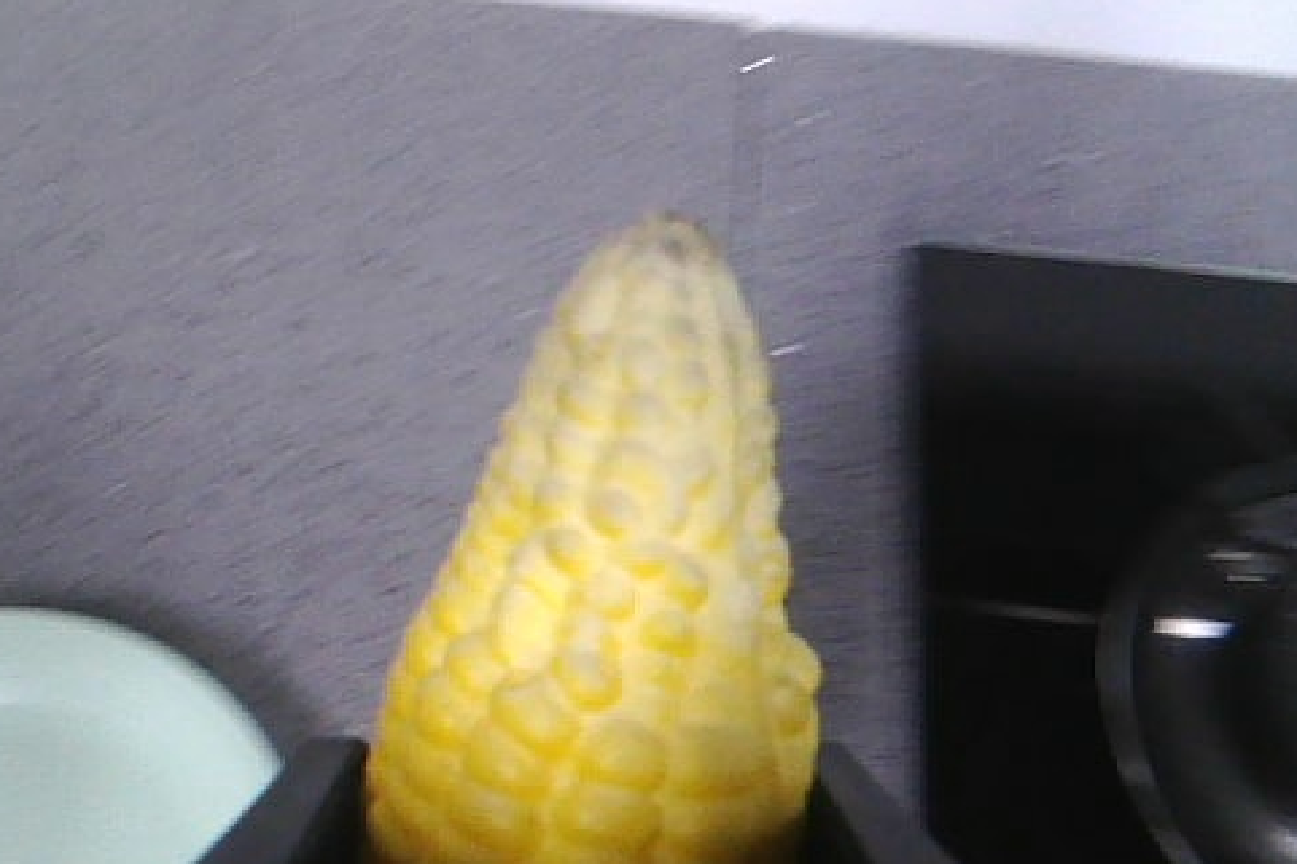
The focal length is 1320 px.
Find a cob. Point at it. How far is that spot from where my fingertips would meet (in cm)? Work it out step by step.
Where the fingertips would meet: at (578, 840), depth ≈ 12.0 cm
Cob: at (587, 784), depth ≈ 9.4 cm
Ahead = object depth − fingertip depth = 9.4 − 12.0 = -2.6 cm
Right of the fingertips ≈ 0.1 cm
Down from the fingertips ≈ -1.1 cm
Distance = √(ahead² + right² + down²) = √((-2.6)² + 0.1² + (-1.1)²) = 2.8 cm
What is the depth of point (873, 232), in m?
0.50
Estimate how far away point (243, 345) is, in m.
0.47
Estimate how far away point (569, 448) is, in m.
0.10
